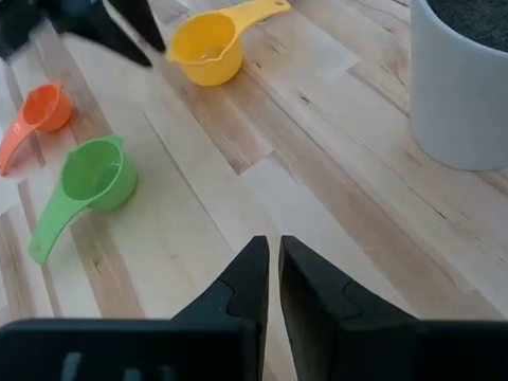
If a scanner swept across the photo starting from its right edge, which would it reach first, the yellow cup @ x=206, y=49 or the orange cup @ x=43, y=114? The yellow cup
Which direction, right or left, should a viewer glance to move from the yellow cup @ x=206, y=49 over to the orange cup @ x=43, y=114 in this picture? Left
